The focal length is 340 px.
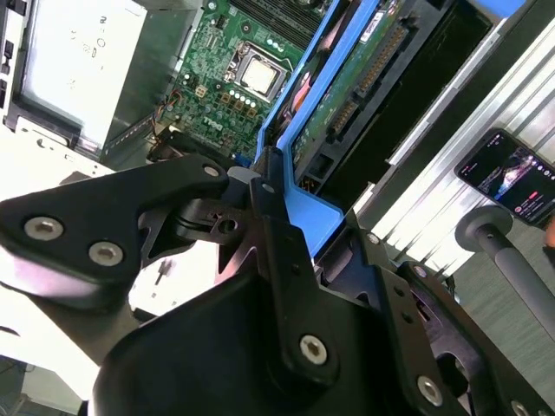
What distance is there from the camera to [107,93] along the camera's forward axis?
29.3 centimetres

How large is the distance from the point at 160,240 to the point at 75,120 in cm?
26.7

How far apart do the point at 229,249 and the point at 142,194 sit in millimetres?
35

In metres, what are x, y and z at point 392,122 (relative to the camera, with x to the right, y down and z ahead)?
(0.043, -0.031, 0.129)

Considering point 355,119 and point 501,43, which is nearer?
point 355,119

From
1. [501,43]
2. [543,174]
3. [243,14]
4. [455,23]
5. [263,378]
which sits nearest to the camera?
[263,378]

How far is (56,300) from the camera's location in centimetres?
6.5

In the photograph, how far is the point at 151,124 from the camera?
434 mm

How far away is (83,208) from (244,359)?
0.154ft

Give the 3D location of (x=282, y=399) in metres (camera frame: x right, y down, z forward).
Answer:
(0.001, 0.035, 0.061)

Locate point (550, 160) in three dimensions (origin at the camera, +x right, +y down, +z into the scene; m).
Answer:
(0.372, -0.062, 0.462)

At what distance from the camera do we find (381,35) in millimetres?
119

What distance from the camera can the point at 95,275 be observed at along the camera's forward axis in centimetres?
6.3

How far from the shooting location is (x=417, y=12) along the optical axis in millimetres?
112

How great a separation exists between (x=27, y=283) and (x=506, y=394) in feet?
0.35

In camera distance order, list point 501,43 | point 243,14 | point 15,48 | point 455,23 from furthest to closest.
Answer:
point 243,14, point 15,48, point 501,43, point 455,23

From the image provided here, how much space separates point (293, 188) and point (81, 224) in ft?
0.25

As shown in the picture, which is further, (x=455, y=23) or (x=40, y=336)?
(x=455, y=23)

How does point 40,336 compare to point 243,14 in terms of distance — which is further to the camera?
point 243,14

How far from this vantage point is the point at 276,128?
21.7 centimetres

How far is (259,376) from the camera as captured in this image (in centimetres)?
6.3

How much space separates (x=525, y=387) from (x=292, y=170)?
0.10 m

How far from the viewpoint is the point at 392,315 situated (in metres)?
0.09
